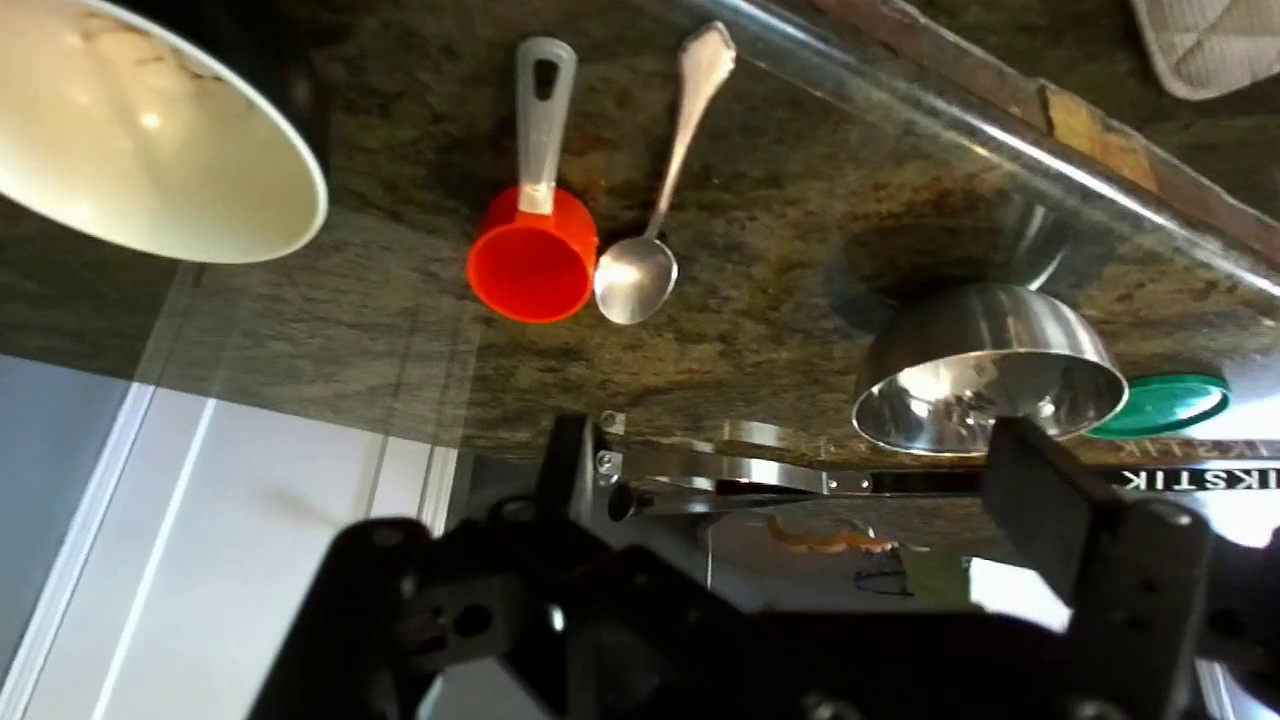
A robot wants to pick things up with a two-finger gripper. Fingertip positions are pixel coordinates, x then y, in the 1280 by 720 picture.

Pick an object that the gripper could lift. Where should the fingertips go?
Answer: [[454, 183], [628, 233]]

